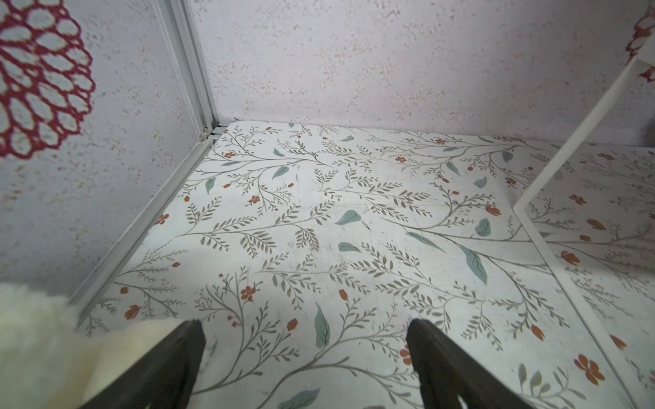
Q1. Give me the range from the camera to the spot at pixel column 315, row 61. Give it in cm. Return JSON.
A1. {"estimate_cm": 38.9}

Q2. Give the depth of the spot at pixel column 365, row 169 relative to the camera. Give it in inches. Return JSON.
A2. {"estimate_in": 12.9}

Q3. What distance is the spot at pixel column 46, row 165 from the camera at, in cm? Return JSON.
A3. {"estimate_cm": 22.3}

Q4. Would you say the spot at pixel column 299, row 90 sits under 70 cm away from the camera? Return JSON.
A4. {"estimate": true}

